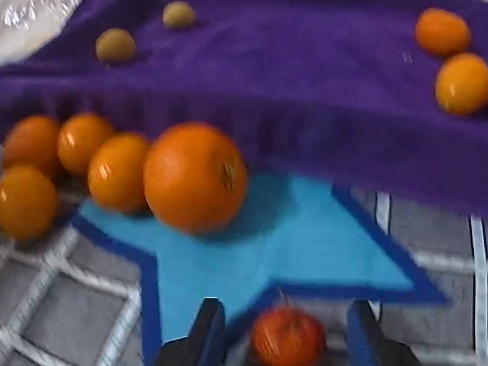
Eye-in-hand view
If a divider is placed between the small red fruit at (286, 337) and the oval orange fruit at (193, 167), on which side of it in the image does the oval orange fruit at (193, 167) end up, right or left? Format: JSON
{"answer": "left"}
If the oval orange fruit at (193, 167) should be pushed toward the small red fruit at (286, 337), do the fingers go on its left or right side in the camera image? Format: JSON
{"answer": "left"}
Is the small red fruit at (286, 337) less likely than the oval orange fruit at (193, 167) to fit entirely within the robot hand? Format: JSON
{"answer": "no"}
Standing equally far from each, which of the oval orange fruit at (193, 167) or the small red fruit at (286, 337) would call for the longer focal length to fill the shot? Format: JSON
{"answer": "the small red fruit"}
